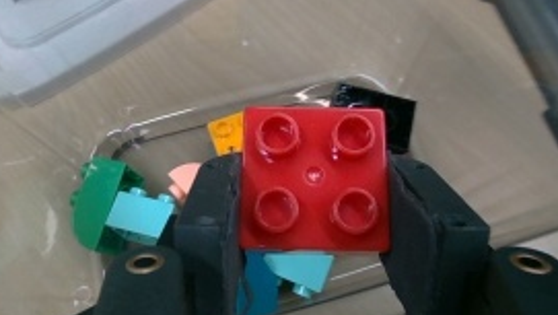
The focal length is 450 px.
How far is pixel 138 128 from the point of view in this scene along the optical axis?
11.04 inches

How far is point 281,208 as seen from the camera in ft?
0.314

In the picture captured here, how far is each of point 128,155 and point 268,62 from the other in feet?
0.357

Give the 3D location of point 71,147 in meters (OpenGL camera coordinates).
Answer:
(-0.130, 0.006, -0.277)

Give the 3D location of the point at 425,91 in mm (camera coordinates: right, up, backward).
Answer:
(83, 38, -257)

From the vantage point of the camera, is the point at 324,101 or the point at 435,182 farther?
the point at 324,101

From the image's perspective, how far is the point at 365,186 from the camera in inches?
3.86

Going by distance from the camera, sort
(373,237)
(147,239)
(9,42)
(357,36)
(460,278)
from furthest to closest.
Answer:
(357,36)
(147,239)
(9,42)
(373,237)
(460,278)

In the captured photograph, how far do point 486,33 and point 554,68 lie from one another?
0.040m

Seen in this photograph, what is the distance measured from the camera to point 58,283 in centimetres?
24.8

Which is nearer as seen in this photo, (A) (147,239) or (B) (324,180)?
(B) (324,180)

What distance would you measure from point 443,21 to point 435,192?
6.47 inches

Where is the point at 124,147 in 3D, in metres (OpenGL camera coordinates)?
(-0.096, 0.006, -0.276)

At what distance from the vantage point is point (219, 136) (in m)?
0.255

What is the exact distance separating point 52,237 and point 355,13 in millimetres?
244

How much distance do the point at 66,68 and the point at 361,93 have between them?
18.9cm

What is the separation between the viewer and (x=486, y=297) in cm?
7.0

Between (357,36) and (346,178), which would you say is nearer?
(346,178)

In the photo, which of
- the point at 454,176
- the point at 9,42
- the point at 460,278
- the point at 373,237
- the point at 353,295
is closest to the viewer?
the point at 460,278

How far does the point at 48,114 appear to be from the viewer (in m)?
0.285

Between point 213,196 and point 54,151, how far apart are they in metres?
0.232

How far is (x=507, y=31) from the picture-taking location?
0.610 feet

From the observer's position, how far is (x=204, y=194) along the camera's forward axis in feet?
0.274
